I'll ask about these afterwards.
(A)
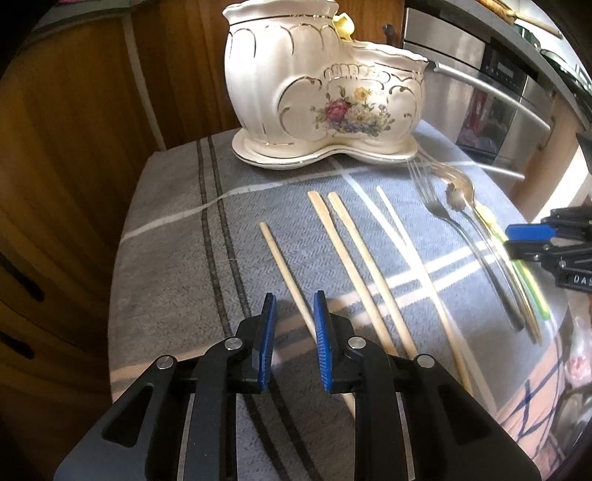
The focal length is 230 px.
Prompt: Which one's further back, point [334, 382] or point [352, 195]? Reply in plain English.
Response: Between point [334, 382] and point [352, 195], the object deeper in the scene is point [352, 195].

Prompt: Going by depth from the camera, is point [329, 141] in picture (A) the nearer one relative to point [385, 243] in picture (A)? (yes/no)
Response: no

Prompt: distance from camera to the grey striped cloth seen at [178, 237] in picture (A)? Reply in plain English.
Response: The camera depth at the grey striped cloth seen at [178, 237] in picture (A) is 159 mm.

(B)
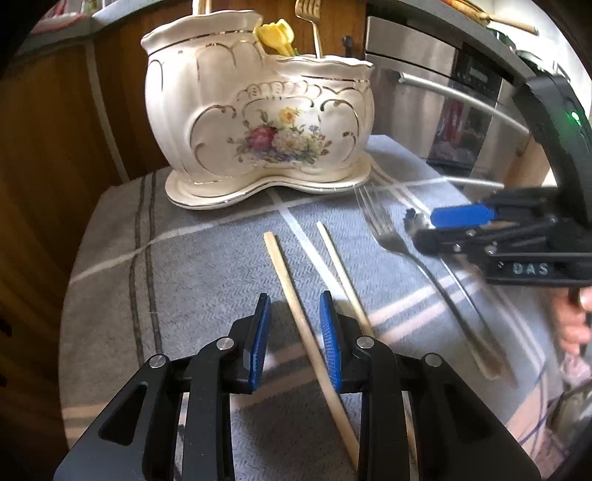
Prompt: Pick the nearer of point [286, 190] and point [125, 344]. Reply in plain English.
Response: Looking at point [286, 190] and point [125, 344], the camera sits closer to point [125, 344].

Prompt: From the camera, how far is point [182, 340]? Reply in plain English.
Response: The distance between the lens and point [182, 340] is 112 mm.

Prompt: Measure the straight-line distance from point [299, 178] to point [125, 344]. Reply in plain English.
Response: The segment joining point [299, 178] and point [125, 344] has a length of 175 mm.

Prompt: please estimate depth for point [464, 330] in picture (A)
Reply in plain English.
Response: The depth of point [464, 330] in picture (A) is 114 mm.

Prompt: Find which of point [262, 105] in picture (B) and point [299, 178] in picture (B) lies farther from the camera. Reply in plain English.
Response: Of point [262, 105] in picture (B) and point [299, 178] in picture (B), the more remote from the camera is point [299, 178] in picture (B).

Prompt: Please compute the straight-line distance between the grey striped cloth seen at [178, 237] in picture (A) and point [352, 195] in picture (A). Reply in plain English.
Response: Measured point to point, the grey striped cloth seen at [178, 237] in picture (A) and point [352, 195] in picture (A) are 145 mm apart.

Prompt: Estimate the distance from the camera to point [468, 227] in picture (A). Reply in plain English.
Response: The distance from the camera to point [468, 227] in picture (A) is 165 mm.

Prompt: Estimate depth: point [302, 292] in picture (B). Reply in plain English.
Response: Along the camera's viewing axis, point [302, 292] in picture (B) is 138 mm out.

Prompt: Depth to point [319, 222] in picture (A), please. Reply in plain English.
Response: The depth of point [319, 222] in picture (A) is 167 mm.

